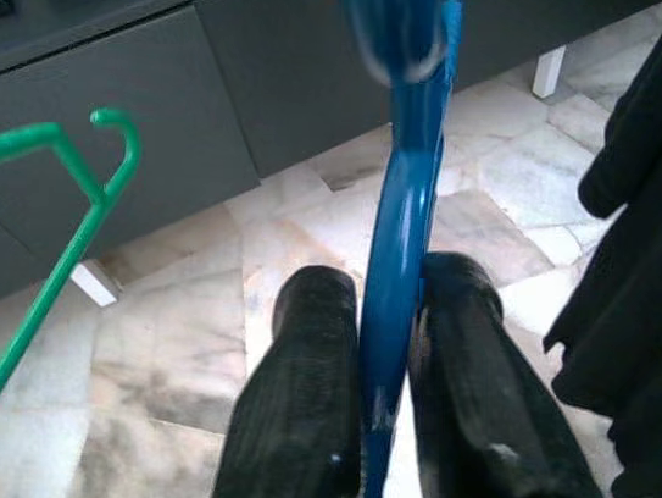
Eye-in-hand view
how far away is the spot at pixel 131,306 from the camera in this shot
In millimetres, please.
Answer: 1013 millimeters
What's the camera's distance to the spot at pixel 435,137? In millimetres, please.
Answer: 90 millimeters
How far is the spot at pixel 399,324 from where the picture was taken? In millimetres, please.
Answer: 84 millimeters
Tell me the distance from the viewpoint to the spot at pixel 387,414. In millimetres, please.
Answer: 86 millimeters
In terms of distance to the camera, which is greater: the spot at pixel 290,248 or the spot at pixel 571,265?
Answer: the spot at pixel 290,248
